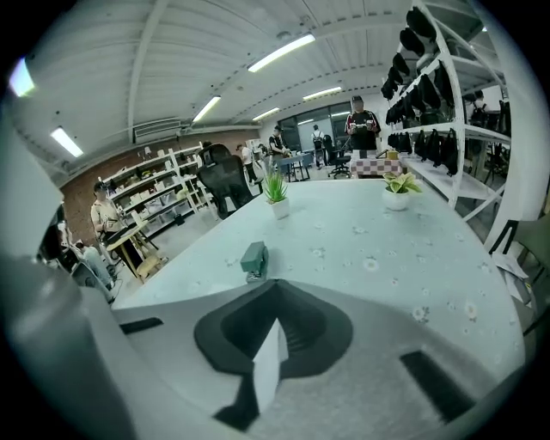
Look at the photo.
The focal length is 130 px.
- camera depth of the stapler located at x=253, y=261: 0.16 meters
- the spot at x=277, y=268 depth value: 0.19 meters
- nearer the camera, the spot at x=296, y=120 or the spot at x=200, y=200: The spot at x=200, y=200
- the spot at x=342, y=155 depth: 3.49 meters
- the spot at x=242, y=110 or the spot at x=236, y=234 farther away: The spot at x=242, y=110
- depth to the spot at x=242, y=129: 5.08 meters
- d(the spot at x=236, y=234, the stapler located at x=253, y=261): 0.17 meters
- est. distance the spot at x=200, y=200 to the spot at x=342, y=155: 4.57 meters
